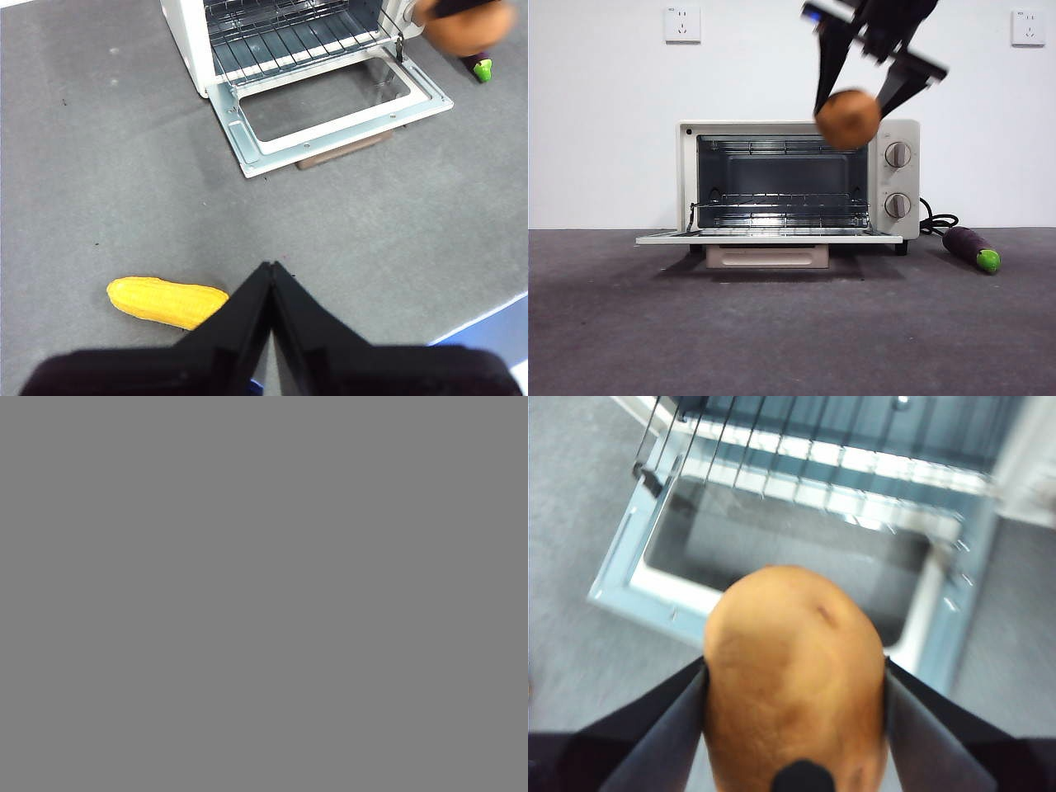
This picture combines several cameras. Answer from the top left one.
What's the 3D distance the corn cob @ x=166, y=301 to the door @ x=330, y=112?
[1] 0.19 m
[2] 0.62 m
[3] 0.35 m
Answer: [3] 0.35 m
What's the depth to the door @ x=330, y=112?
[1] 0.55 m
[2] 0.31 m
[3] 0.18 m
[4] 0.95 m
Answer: [1] 0.55 m
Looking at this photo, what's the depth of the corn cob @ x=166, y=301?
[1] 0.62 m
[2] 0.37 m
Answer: [2] 0.37 m
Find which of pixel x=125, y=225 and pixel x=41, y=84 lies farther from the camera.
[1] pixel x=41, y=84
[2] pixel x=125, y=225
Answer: [1] pixel x=41, y=84
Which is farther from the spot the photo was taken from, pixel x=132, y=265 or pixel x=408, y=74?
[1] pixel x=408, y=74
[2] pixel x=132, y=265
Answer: [1] pixel x=408, y=74
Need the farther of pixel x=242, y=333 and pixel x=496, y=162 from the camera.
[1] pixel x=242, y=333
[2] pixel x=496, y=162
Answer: [2] pixel x=496, y=162
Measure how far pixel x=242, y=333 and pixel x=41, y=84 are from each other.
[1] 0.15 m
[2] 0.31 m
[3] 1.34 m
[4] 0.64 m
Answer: [4] 0.64 m
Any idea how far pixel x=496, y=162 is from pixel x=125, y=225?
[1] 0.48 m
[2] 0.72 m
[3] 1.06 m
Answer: [1] 0.48 m
